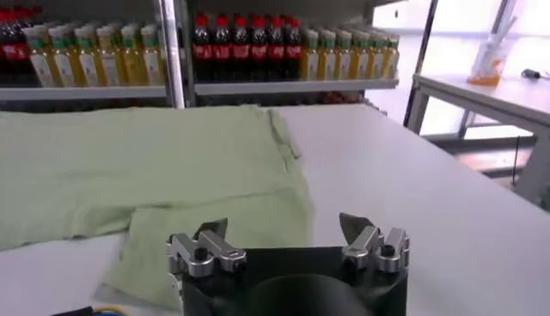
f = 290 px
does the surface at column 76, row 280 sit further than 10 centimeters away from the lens Yep
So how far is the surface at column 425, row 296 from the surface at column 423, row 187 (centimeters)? 17.9
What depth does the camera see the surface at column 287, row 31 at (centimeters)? 111.0
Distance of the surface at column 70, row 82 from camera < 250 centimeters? Yep
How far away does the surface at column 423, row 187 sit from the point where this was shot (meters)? 0.381
